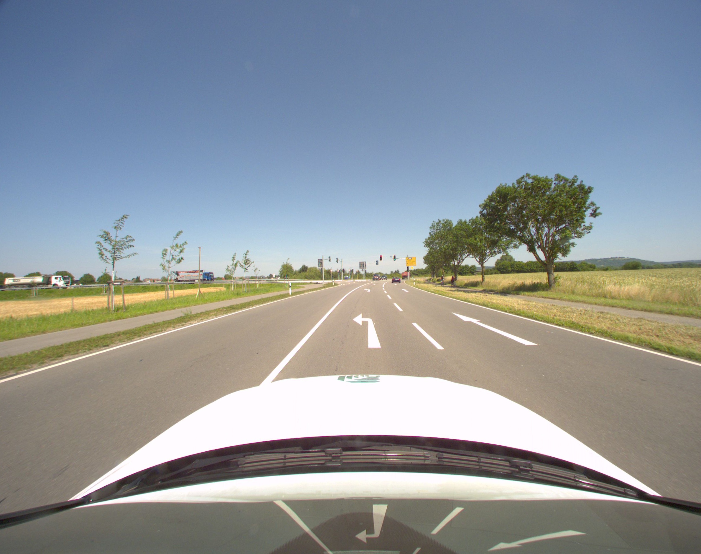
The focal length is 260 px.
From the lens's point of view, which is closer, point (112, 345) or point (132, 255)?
point (112, 345)

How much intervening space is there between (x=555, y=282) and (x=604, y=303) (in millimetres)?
7271

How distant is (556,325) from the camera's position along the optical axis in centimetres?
773

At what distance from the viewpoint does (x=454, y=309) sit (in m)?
11.5

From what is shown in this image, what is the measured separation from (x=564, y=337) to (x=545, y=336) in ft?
1.28

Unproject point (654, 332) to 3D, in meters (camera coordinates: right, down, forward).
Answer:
(7.16, 1.35, 6.27)

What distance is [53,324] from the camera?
11.2 meters

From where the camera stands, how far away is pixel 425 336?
647 centimetres

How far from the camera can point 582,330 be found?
713cm

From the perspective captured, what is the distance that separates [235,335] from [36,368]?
3.36 m

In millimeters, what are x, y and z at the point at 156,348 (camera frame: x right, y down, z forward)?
(-4431, 1591, 5839)

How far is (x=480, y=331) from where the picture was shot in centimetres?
700

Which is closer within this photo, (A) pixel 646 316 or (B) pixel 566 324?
(B) pixel 566 324

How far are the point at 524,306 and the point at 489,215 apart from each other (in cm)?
1483

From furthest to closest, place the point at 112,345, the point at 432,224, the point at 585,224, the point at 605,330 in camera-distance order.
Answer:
the point at 432,224 > the point at 585,224 > the point at 605,330 > the point at 112,345

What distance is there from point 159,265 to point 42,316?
10.4 metres

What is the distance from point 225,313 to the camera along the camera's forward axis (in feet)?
36.9

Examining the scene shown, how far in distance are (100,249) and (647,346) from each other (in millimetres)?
22041

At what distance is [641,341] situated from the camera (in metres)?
5.74

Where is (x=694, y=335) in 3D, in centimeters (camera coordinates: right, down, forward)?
(821, 143, 635)

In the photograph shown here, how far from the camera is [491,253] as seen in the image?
3202cm

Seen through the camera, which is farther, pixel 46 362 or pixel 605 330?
pixel 605 330

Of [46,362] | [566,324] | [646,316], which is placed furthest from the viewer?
[646,316]
